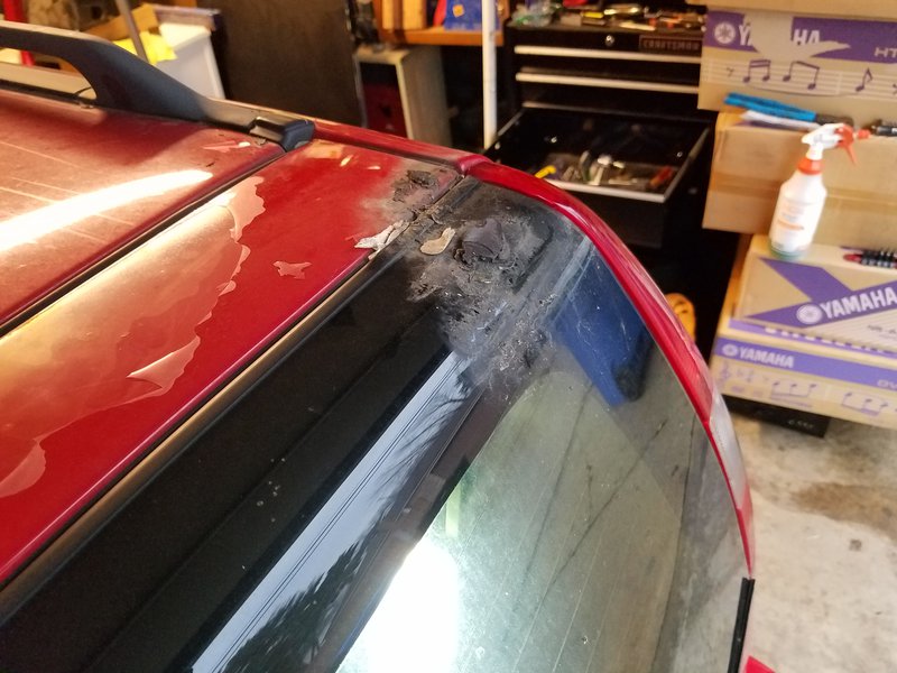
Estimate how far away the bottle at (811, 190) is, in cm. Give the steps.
Opposite edges: (842, 122), (773, 252)
True size ≈ 31.0 cm
Size in pixels = √((842 − 773)² + (252 − 122)²) = 147 px
Focal length ≈ 670 px
Distance = focal length × true size / size in pixels = 670 × 31.0 / 147 = 141.3 cm
